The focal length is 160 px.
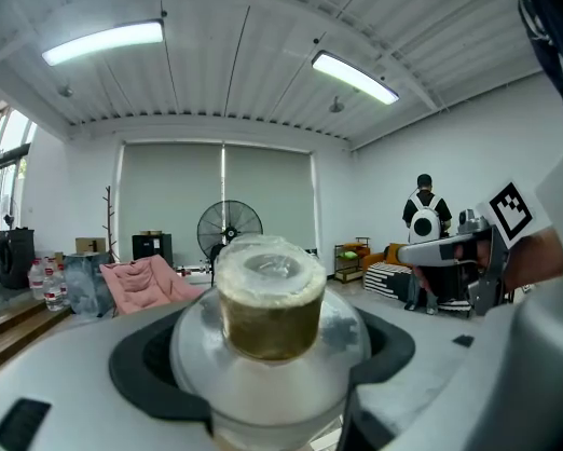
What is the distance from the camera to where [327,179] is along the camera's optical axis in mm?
3214

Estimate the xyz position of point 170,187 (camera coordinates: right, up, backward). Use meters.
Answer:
(-1.780, 0.617, -2.262)

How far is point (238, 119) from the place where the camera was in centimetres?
242.7

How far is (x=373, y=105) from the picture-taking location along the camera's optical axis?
6.858 feet

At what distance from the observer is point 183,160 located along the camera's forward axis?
7.662 ft

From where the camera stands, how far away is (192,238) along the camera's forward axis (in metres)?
2.398

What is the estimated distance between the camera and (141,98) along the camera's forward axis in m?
1.435

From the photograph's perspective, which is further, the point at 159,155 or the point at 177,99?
the point at 159,155

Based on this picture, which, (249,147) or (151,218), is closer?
(151,218)

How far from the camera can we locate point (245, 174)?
274.5cm

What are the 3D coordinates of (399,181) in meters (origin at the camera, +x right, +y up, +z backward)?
(2.209, 0.792, -2.659)

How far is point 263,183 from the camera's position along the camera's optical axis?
2.869m

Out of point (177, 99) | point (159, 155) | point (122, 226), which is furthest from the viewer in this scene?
point (159, 155)

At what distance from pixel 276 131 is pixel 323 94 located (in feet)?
3.496

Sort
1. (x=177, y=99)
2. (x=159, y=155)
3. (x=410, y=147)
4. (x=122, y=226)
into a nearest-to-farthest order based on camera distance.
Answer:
(x=177, y=99) → (x=122, y=226) → (x=159, y=155) → (x=410, y=147)

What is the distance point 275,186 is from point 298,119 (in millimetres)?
1286

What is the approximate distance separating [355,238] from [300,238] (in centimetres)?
129.3

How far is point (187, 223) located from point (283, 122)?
244.3 centimetres

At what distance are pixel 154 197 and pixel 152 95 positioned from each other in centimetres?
154.8

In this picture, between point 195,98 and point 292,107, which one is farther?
point 292,107

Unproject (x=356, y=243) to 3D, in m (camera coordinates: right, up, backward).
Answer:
(1.464, -0.351, -3.065)

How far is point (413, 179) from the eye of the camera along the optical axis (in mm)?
2417

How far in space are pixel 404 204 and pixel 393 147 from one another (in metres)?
1.135
